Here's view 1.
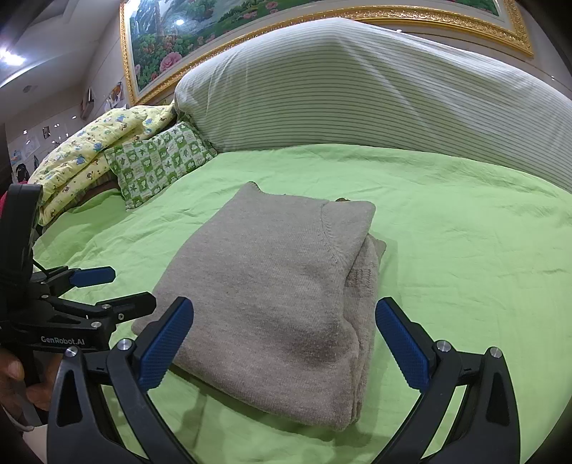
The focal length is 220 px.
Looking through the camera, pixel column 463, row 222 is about 249 mm away.
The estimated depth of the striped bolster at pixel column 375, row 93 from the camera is 366 mm.
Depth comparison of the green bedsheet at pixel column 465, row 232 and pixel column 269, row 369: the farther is the green bedsheet at pixel column 465, row 232.
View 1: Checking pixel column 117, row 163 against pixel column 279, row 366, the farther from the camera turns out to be pixel column 117, row 163.
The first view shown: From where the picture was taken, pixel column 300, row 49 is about 370 mm away.
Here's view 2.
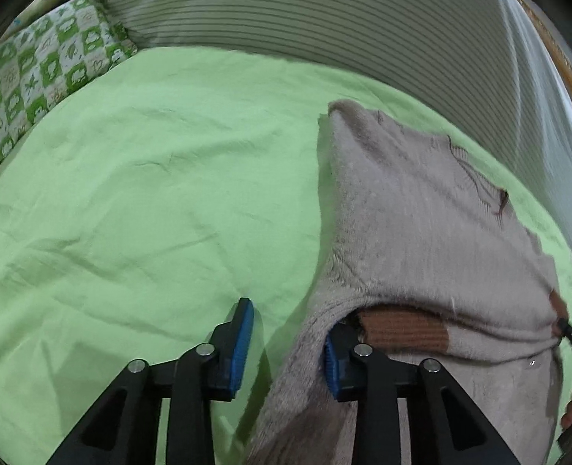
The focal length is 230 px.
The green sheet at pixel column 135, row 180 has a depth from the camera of 122 mm.
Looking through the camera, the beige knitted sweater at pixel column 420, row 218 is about 160 mm away.
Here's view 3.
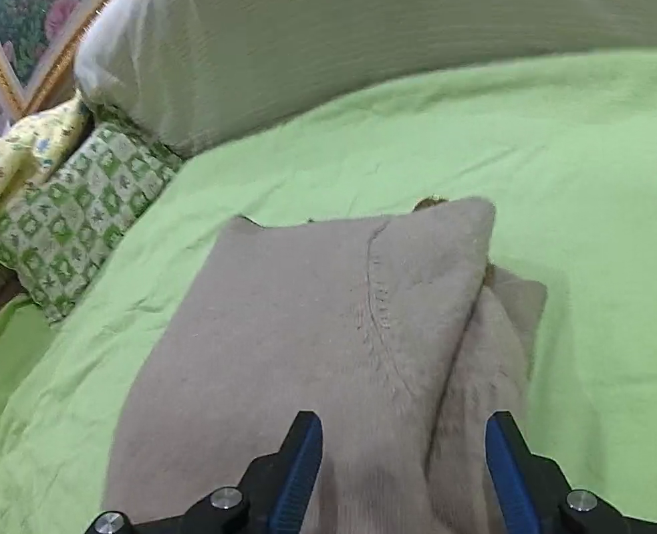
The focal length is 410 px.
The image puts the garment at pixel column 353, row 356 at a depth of 162 mm.
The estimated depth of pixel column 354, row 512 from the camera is 112 mm.
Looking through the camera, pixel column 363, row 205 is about 335 mm away.
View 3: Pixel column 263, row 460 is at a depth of 94 mm.
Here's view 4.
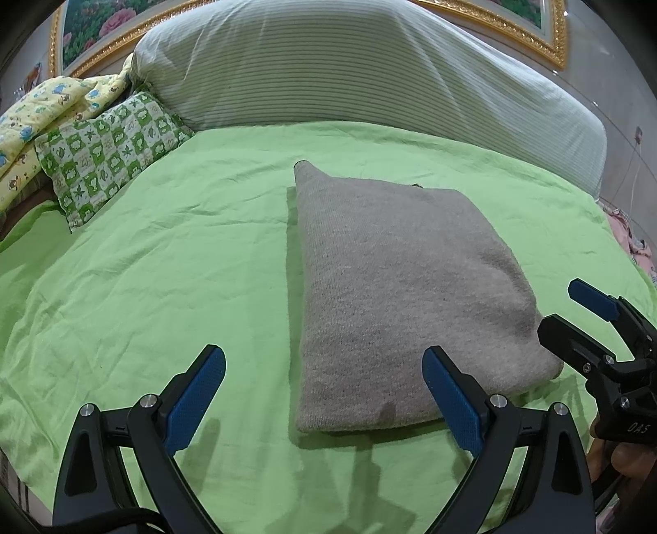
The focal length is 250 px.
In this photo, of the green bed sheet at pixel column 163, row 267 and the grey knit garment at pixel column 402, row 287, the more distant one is the green bed sheet.
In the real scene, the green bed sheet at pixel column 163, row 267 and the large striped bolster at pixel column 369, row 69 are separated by 525 mm, point to point.
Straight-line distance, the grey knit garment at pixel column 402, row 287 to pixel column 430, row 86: 516 mm.
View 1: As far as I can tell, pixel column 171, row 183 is 581 mm from the camera.
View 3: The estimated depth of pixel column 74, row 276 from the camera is 542 mm.
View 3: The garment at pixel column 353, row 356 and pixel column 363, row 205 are 193 mm apart.
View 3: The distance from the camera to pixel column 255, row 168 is 474 mm.
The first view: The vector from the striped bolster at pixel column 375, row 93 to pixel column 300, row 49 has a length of 199 mm.
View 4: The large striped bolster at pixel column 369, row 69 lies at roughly 399 mm from the camera.
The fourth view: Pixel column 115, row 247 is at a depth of 278 mm.
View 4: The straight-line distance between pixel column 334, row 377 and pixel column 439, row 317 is 83 mm.
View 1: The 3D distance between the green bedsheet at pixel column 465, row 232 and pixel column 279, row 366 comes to 292 mm.
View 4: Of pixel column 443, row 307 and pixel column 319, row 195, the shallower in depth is pixel column 443, row 307.
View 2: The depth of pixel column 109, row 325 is 79 mm.
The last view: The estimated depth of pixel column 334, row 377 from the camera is 152 mm.
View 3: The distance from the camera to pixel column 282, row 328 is 199 mm.
